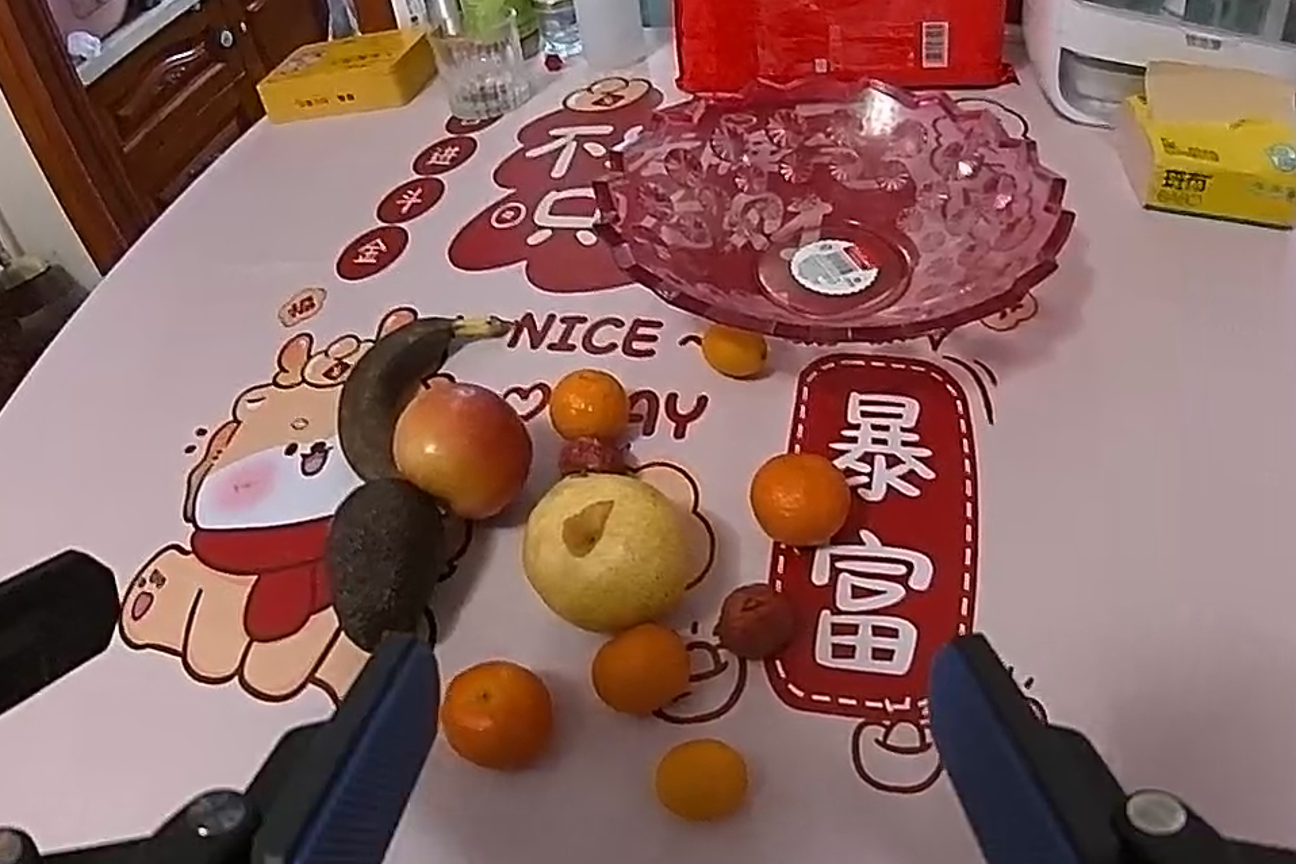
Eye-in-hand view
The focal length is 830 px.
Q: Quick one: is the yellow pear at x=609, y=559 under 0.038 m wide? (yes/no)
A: no
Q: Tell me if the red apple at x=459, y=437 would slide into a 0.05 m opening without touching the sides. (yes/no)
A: no
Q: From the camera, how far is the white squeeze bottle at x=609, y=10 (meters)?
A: about 0.69 m
